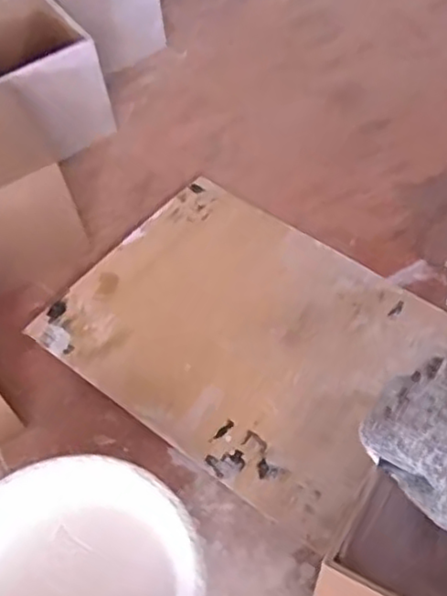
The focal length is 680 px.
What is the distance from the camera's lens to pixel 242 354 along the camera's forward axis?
1.813ft

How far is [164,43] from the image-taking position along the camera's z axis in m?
0.79

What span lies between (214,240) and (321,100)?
0.721 ft

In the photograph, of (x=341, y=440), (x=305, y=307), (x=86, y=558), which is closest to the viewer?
(x=86, y=558)

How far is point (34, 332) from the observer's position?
1.870 ft

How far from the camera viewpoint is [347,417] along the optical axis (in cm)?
51.2

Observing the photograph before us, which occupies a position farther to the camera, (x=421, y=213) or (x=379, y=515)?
(x=421, y=213)

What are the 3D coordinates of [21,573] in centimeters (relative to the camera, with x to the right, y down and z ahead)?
(-13.0, 17.8, 43.1)

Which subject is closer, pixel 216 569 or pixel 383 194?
pixel 216 569

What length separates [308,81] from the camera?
747 mm

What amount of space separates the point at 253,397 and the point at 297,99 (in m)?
0.35

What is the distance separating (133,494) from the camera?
449 mm

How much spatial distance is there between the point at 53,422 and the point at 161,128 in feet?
1.09

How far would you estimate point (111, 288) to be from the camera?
0.59 meters

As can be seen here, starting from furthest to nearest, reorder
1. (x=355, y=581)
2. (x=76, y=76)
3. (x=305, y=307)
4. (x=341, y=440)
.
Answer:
(x=76, y=76) → (x=305, y=307) → (x=341, y=440) → (x=355, y=581)

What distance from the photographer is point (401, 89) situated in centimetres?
73.0

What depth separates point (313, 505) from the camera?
0.48 metres

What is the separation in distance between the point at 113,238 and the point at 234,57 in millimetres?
276

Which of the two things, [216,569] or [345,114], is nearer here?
[216,569]

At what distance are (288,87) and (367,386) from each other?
0.37m

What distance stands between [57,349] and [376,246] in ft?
0.97

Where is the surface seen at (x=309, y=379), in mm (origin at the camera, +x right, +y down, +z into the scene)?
(69, 66, 537)

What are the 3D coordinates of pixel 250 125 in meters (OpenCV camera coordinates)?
(0.028, -0.176, 0.708)
